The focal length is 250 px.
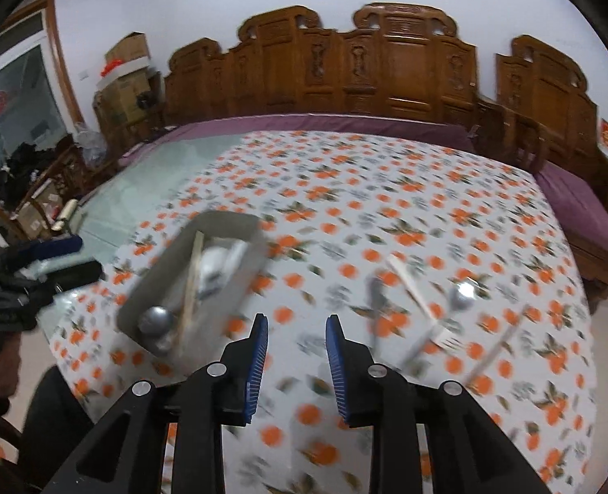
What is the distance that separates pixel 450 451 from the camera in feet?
0.140

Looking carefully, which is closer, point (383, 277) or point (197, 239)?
point (383, 277)

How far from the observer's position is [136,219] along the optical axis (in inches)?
19.31

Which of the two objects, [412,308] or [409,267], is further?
[409,267]

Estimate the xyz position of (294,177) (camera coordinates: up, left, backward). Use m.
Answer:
(0.138, 0.019, -0.485)

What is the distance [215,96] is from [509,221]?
1.722 m

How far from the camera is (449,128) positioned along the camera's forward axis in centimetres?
90.2

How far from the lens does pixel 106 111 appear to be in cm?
128.6

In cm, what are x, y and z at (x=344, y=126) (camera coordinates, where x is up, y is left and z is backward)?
(52.6, -17.7, -99.7)

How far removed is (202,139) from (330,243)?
0.727 metres

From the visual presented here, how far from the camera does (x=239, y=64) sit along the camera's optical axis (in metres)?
1.222

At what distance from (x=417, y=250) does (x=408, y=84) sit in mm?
1074

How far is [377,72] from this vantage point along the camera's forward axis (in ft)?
3.224

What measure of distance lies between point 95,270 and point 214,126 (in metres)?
1.458

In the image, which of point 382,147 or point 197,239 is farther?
point 382,147

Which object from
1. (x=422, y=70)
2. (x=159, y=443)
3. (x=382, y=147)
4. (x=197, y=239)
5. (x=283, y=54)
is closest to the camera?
(x=159, y=443)

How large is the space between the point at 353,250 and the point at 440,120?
1062 millimetres

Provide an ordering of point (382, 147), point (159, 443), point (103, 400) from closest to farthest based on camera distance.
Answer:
point (159, 443) < point (103, 400) < point (382, 147)

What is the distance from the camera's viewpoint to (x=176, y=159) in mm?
712

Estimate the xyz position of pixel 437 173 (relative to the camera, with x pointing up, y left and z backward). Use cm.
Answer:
(15.4, -27.4, -45.2)

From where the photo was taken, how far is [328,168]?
49.6 centimetres

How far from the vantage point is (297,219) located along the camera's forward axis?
1.278ft

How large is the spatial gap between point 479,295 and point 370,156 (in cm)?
38.2
